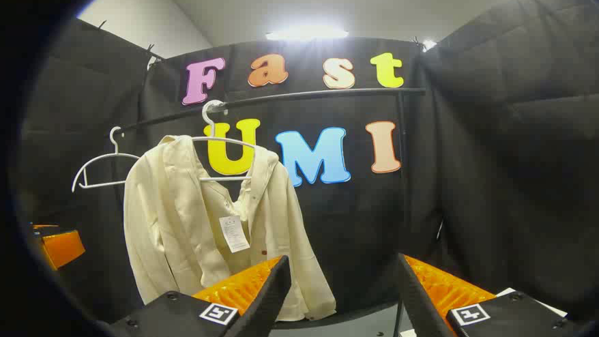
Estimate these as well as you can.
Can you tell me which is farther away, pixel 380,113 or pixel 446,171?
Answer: Pixel 380,113
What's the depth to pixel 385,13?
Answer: Around 75.8in
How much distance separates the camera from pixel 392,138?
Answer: Around 41.0in
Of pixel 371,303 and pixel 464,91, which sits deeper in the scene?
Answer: Pixel 371,303
